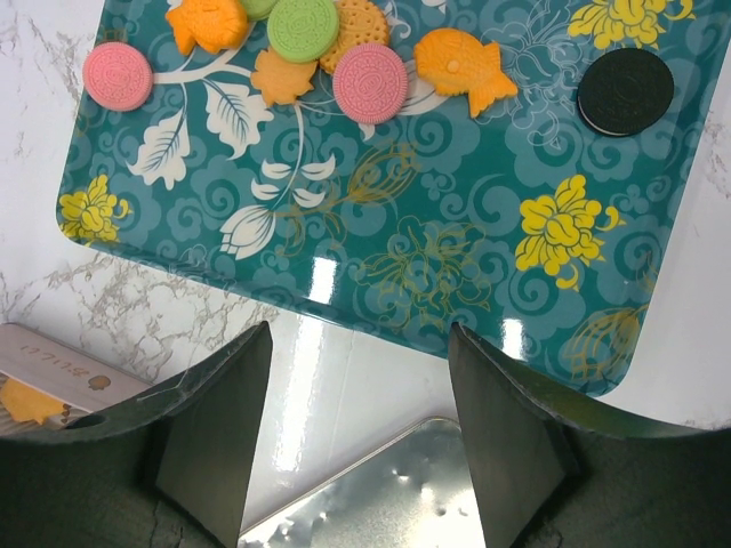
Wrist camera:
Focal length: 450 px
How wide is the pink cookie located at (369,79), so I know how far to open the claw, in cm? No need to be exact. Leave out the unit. 4
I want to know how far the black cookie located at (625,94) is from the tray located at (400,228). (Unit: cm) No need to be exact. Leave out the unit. 14
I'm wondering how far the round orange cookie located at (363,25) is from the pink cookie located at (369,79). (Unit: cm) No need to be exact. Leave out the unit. 3
